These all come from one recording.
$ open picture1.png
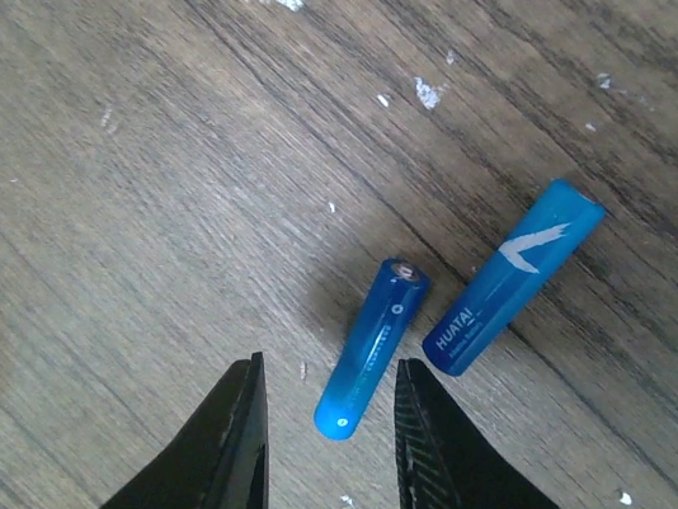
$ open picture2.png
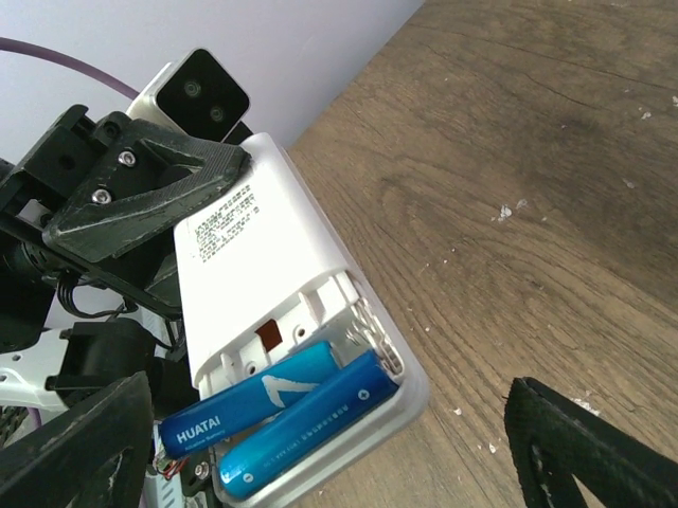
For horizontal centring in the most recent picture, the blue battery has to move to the right.
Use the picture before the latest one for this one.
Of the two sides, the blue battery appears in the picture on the right.
